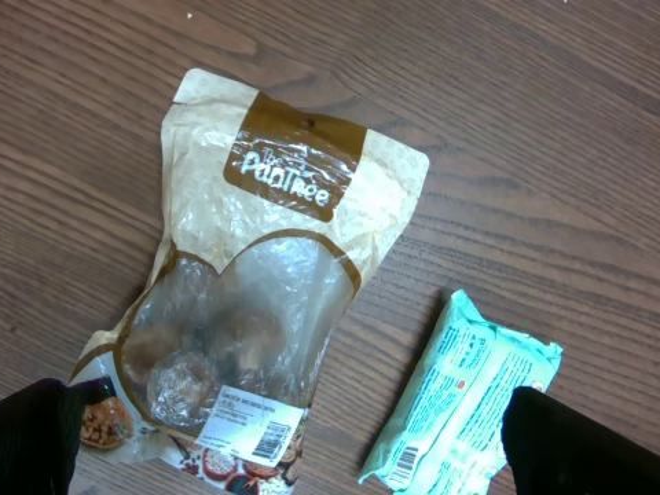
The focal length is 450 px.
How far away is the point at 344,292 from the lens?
0.26 meters

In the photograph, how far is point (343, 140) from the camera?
10.24 inches

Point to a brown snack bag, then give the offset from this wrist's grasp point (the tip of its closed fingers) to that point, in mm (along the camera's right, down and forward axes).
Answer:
[257,275], offset (-30, -18, 148)

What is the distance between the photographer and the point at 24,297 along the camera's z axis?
0.802 feet

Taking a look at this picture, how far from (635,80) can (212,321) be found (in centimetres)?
31.1

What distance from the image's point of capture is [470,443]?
269 mm

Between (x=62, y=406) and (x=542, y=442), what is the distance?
9.5 centimetres

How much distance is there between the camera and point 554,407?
85mm

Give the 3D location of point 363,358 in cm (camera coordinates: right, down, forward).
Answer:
(2.0, 6.9, 28.1)

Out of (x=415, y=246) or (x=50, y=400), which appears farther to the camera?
(x=415, y=246)

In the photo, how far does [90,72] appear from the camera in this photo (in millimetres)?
250

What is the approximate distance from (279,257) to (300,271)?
14 millimetres

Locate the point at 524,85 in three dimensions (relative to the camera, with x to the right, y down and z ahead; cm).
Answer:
(12.4, -10.3, 29.7)

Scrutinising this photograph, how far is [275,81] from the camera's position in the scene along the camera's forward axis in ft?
0.88

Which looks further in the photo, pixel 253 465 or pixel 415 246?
pixel 415 246

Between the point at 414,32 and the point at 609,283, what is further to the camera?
the point at 609,283

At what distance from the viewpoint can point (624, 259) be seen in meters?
0.31

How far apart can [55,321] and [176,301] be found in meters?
0.09
